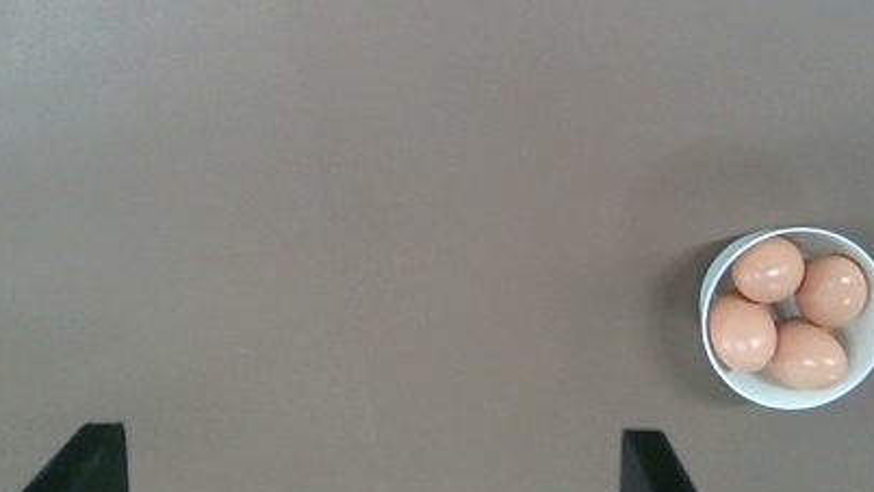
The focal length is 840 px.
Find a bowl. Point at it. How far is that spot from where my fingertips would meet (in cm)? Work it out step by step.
Where the fingertips would meet: at (381, 447), depth ≈ 16.4 cm
Bowl: at (862, 334), depth ≈ 53.0 cm
Ahead = object depth - fingertip depth = 53.0 - 16.4 = 36.6 cm
Right of the fingertips ≈ 28.1 cm
Down from the fingertips ≈ 6.3 cm
Total distance = √(ahead² + right² + down²) = √(36.6² + 28.1² + 6.3²) = 46.6 cm
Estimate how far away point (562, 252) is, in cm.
56.5
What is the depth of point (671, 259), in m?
0.564
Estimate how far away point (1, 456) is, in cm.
59.3
